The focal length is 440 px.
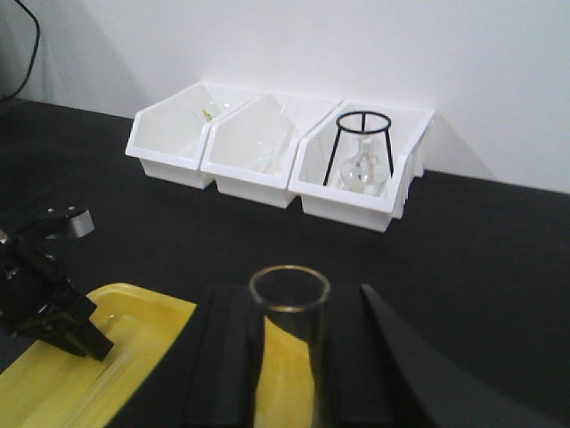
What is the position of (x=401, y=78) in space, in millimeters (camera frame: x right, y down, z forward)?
(192, -201, 725)

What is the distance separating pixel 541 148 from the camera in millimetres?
682

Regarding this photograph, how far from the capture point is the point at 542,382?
42.7cm

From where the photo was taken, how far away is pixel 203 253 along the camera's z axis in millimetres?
618

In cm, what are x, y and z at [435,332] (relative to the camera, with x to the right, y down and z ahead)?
(16.5, 14.3, 48.3)

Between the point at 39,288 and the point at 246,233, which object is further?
the point at 246,233

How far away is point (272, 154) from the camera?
83.7 cm

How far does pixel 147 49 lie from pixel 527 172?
0.766 meters

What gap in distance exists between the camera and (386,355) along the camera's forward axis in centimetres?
8.3

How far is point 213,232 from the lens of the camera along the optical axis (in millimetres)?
658

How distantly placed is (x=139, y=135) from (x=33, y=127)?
43.1 cm

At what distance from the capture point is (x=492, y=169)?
2.403ft

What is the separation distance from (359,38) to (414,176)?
0.249 meters

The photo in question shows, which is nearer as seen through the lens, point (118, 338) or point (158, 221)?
point (118, 338)

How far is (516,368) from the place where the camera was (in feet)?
1.447

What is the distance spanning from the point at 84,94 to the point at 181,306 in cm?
80.8

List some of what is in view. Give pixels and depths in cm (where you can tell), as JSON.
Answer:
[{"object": "clear beaker", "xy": [287, 357]}, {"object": "black table", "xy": [481, 294], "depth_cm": 52.6}, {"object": "yellow tray", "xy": [151, 315], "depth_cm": 50.6}, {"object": "round flask", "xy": [360, 170], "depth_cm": 68.7}]
